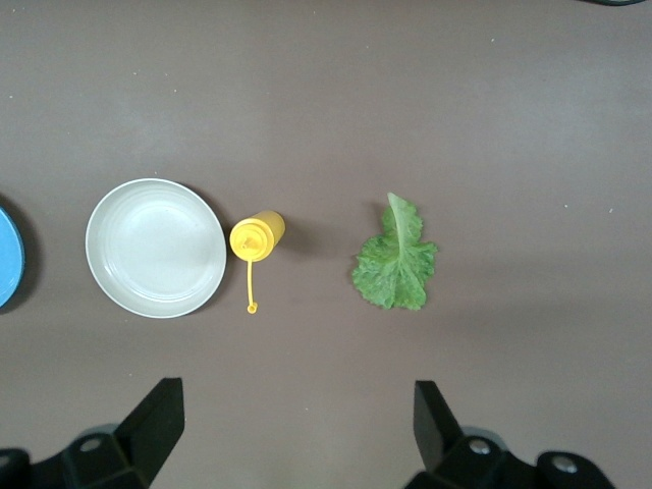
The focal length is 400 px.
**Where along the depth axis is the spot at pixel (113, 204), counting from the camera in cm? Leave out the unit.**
54.5

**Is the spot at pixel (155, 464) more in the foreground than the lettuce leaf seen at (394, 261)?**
Yes.

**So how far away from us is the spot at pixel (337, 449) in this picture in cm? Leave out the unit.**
62.6

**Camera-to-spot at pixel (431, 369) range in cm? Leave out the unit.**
60.1

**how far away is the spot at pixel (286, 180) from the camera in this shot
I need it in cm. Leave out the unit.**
55.3

